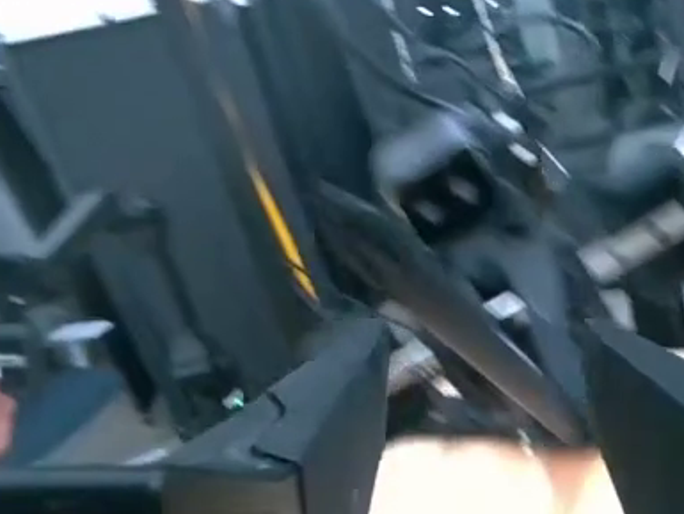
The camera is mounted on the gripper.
* **distance from camera to the spot at pixel (55, 66):** 2.3 m.
* **the spot at pixel (103, 104) depth from viewpoint:** 2.4 m.
* **greater camera distance (the spot at pixel (633, 481), the spot at pixel (68, 111)):** The spot at pixel (68, 111).
* **camera-to-spot at pixel (143, 162) distance:** 2.5 m.
* **camera depth of the spot at pixel (210, 95):** 0.7 m.
